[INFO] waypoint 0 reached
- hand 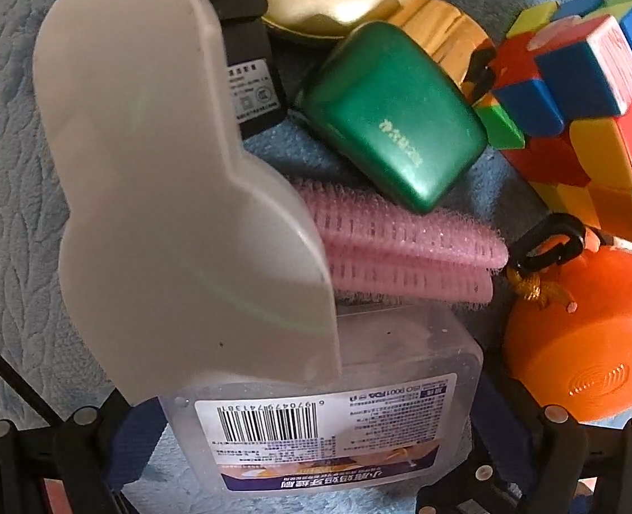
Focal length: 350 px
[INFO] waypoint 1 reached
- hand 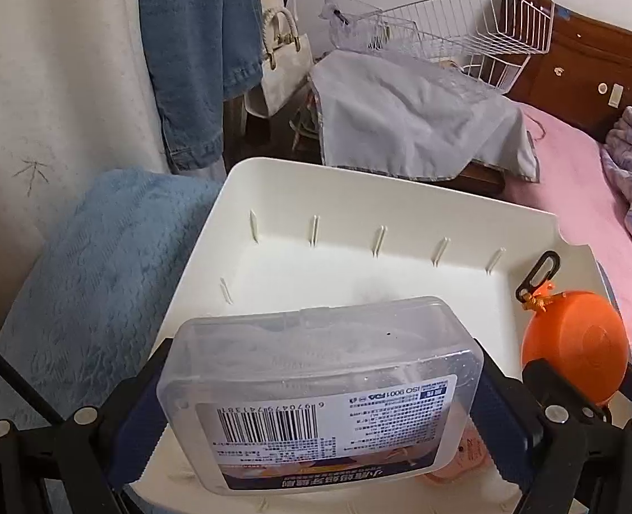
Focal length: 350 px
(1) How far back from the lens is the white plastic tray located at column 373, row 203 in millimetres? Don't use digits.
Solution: Two hundred seventy-six millimetres
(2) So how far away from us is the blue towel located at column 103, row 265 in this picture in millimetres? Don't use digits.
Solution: Two hundred eighty-five millimetres
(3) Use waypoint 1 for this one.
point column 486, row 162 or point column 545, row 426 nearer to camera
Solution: Point column 545, row 426
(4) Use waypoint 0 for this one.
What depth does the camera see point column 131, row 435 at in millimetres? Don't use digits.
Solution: Seventy-one millimetres
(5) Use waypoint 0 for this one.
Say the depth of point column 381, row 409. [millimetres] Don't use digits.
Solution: Eighty-six millimetres
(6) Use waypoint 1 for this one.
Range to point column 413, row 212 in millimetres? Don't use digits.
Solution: Two hundred seventy-six millimetres
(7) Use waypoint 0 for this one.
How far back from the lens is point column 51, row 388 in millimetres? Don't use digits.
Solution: One hundred twenty millimetres
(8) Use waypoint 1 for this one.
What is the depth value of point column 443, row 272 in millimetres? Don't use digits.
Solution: Three hundred twelve millimetres
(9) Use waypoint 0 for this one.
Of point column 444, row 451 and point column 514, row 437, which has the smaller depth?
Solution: Point column 514, row 437
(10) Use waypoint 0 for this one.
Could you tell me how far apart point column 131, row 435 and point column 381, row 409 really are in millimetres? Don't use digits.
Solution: Sixty-seven millimetres
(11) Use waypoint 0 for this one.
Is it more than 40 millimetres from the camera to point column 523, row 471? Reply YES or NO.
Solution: YES
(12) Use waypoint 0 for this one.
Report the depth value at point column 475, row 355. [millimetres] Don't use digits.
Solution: Eighty-six millimetres
